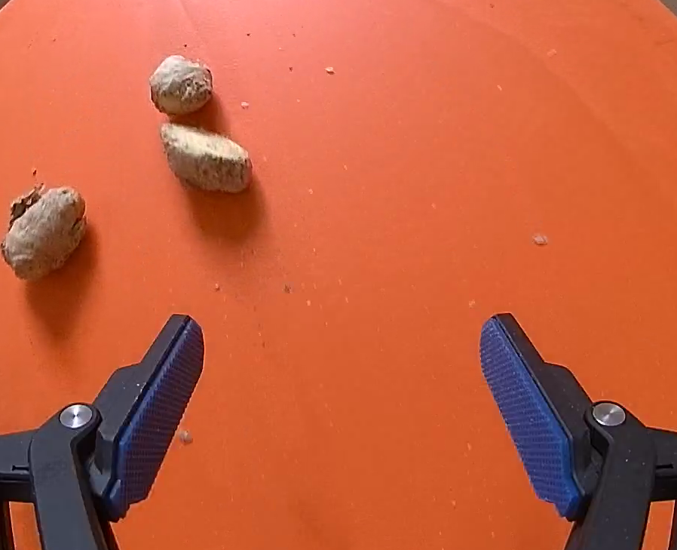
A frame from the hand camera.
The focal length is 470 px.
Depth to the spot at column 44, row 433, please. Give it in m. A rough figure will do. 0.07
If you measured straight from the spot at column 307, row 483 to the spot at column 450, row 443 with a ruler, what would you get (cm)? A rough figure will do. 5
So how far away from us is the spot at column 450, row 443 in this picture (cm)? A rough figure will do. 15
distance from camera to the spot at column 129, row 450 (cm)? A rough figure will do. 7
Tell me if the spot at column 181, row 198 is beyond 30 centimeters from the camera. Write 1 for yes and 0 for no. 0
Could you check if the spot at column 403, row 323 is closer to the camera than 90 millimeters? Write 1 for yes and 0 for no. 0
